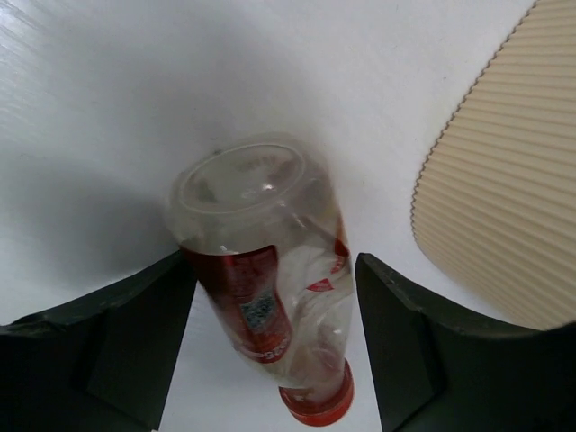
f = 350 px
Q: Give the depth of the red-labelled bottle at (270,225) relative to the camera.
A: About 11.3 cm.
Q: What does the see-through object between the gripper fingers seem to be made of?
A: Clear plastic
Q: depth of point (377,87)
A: About 15.5 cm.
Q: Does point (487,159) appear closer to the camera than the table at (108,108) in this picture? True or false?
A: False.
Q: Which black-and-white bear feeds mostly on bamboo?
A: The giant panda
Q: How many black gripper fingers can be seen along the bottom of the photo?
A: Two
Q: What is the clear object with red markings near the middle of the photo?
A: A bottle
